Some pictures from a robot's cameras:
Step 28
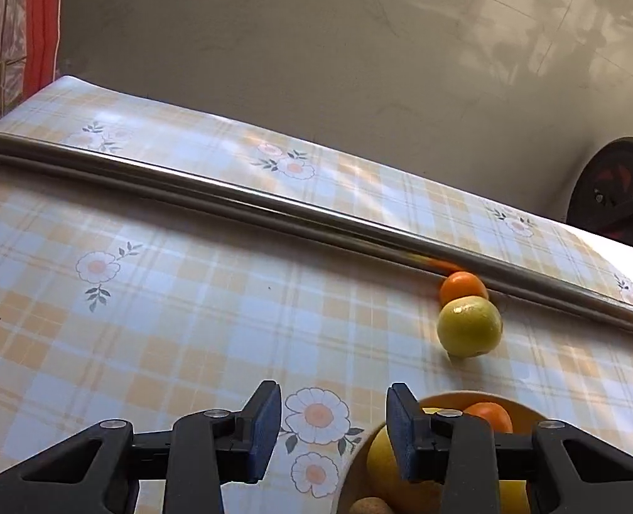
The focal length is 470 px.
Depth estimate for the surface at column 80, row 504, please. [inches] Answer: 2.4
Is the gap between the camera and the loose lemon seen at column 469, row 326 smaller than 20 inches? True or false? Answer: True
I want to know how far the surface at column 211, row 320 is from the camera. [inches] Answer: 11.8
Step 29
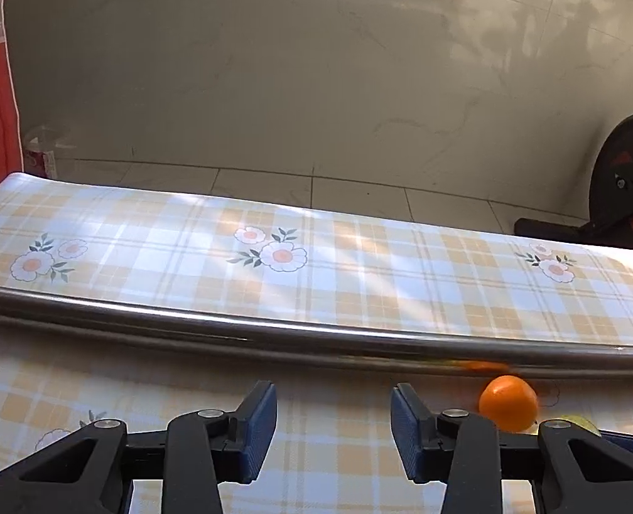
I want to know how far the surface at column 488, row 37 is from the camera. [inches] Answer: 46.9
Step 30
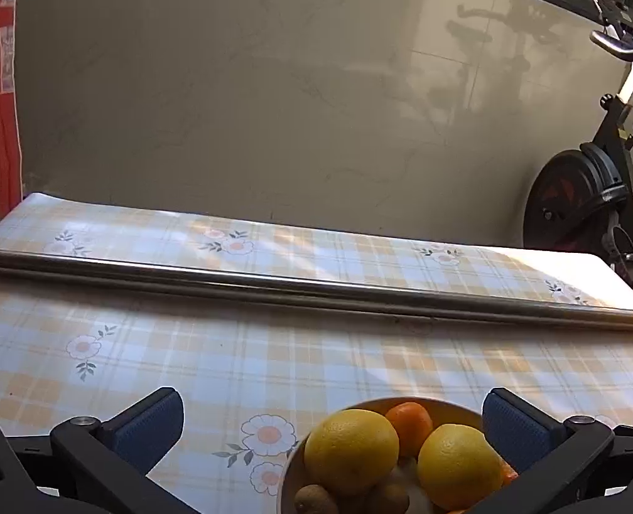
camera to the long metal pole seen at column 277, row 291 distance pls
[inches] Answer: 17.7
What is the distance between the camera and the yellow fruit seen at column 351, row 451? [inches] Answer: 10.3
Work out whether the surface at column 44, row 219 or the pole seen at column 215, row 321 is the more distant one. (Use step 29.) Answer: surface at column 44, row 219
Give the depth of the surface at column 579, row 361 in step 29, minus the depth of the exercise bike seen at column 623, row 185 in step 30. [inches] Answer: -31.1
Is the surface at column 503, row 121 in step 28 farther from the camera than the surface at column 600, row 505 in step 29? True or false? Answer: True
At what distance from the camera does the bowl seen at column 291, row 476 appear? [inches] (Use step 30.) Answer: 10.5
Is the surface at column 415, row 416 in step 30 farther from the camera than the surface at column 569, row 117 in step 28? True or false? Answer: False
